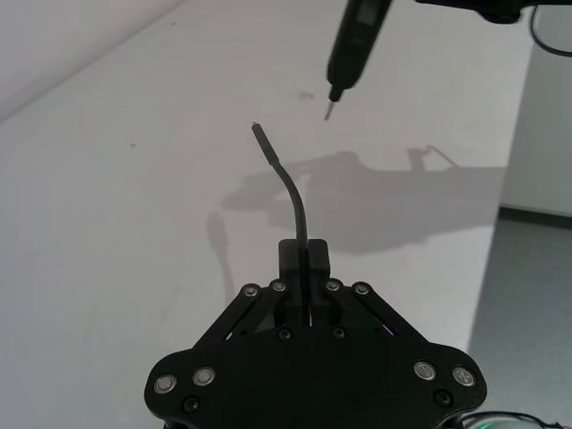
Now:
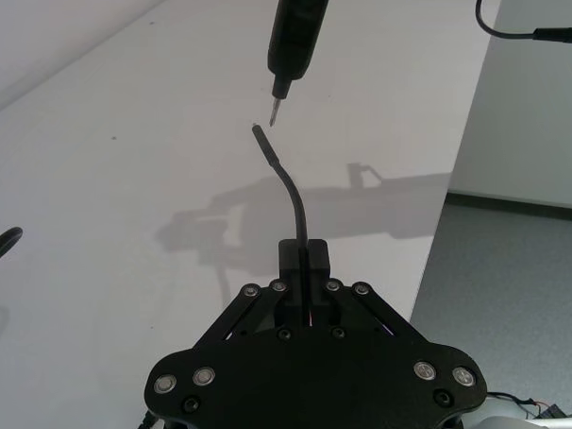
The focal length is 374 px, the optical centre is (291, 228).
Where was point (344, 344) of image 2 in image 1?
on the gripper
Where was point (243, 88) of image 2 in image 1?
[268, 94]
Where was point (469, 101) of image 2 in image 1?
[513, 112]
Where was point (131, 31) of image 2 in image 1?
[150, 32]
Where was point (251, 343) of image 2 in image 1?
on the gripper
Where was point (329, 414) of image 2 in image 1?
on the gripper
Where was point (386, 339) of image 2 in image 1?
on the gripper
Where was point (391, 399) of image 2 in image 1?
on the gripper
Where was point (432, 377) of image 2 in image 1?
on the gripper
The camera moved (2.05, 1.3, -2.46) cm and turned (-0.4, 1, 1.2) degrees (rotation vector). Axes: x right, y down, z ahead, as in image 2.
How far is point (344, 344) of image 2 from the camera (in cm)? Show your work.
Match in image 1: it moves with the camera, so can't triangulate
Estimated depth ≈ 10.9 cm
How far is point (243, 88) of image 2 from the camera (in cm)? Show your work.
Match in image 1: (268, 94)
Lens distortion: small
Without the rotation = (268, 94) rotated by (0.4, -1, -1.2) degrees = (259, 91)
Shift in x = 259 - 243 = 16 px
Pixels from centre = 259 - 291 = -32 px
Depth = (focal length * move right - pixels from centre * move ahead) / shift = (374 * 2.05 - (-32) * (-2.46)) / 16 = (766.7 - 78.72) / 16 = 687.98 / 16 = 43.0 cm
